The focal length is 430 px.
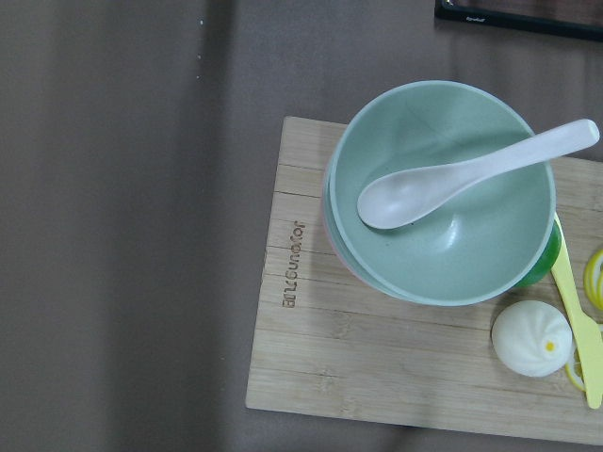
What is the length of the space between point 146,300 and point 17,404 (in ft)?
0.432

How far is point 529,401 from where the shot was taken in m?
0.364

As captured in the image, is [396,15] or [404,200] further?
[396,15]

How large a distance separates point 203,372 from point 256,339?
52mm

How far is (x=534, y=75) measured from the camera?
0.380 meters

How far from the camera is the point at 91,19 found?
363 mm

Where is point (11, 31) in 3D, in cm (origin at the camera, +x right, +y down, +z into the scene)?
(-24.2, -16.1, 36.0)

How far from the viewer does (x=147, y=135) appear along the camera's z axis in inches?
14.24

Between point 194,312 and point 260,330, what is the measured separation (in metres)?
0.057

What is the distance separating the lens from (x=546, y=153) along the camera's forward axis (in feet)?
0.844

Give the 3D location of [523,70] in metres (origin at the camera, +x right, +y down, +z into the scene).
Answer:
(0.194, -0.135, 0.380)

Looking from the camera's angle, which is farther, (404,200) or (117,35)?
(117,35)

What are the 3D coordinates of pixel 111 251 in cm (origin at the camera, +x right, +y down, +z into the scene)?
(-15.6, 2.3, 35.7)

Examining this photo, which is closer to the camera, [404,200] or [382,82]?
[404,200]

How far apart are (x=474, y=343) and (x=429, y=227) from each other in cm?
12.2

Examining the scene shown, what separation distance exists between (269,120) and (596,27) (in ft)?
0.974

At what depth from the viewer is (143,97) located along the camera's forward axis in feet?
1.190

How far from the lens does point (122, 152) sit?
36.0 cm

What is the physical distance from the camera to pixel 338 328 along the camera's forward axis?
357mm

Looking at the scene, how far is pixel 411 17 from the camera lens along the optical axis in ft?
1.236

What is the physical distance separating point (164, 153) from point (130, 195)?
0.145 ft
